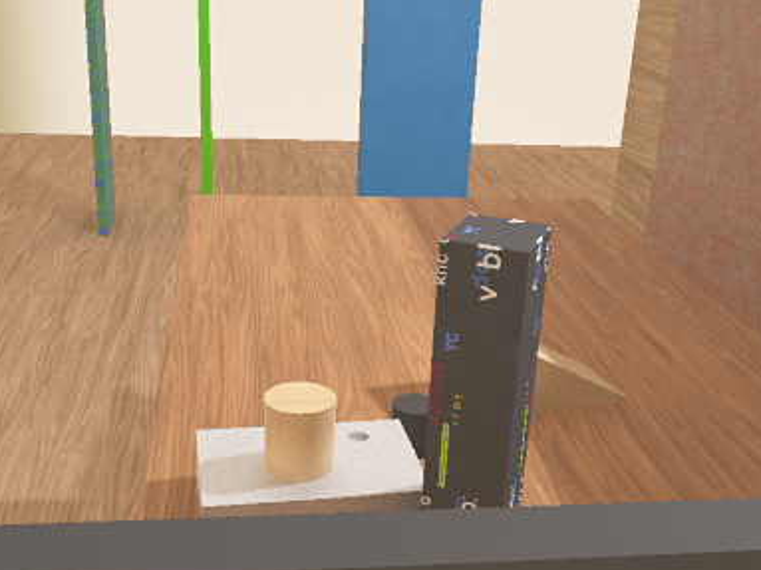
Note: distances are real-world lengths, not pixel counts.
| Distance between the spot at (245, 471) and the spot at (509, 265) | 9.6 in |
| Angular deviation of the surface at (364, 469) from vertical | 90° |
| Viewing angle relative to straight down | 71° |
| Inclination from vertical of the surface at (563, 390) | 0° |
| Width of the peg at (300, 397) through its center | 1.9 in |
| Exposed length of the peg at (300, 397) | 2.0 in |
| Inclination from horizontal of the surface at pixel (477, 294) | 90° |
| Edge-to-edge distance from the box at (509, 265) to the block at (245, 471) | 0.2 in |
